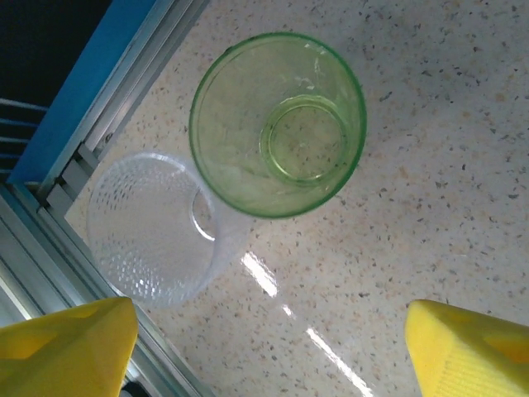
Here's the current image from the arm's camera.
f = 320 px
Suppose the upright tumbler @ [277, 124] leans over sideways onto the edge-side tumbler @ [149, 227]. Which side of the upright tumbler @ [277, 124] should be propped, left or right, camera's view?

Left.

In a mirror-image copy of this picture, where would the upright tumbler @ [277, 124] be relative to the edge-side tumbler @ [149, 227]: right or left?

Left.

